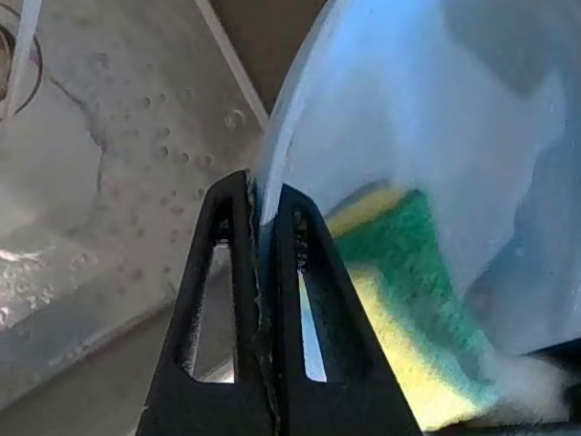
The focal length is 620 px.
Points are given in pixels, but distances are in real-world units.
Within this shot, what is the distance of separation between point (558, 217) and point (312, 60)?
13.1cm

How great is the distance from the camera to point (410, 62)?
6.94 inches

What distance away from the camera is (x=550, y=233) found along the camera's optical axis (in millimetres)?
223

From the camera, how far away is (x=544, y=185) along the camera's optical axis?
221 mm

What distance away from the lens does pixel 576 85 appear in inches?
8.59

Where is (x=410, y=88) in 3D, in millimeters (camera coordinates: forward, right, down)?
(179, 32, -36)

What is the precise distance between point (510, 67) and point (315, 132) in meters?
0.084

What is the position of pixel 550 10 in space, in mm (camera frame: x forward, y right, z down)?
(205, 78, -63)

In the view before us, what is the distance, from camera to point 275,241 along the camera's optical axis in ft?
0.384

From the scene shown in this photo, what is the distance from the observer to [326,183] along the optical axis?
0.527ft

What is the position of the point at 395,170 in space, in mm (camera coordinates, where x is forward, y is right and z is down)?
(180, 28, -13)

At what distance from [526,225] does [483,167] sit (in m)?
0.028

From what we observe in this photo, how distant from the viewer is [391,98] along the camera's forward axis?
0.174 meters

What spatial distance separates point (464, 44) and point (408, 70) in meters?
0.025

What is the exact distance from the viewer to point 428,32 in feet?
0.582

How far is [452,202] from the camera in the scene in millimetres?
200
